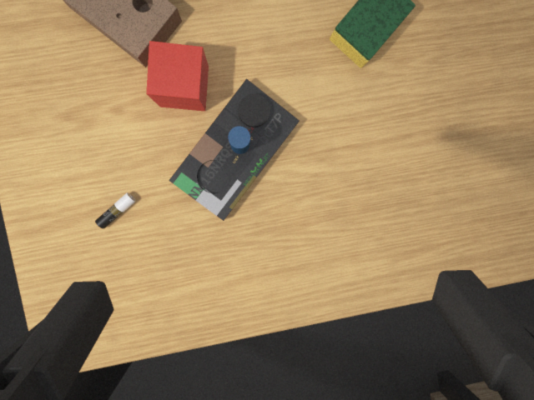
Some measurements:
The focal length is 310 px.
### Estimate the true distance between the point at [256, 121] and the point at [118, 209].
around 19.2 cm

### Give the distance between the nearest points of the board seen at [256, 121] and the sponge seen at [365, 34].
around 10.5 cm

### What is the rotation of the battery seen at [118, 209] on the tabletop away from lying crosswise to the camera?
around 42°

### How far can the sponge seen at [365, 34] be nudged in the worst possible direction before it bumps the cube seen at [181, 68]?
around 15.4 cm

